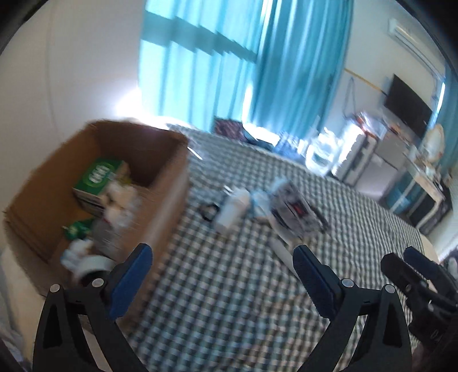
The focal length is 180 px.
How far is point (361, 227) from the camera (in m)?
0.350
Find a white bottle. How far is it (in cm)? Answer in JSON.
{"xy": [236, 205], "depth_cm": 32.2}
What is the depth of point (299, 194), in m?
0.287
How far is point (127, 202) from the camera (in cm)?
24.6
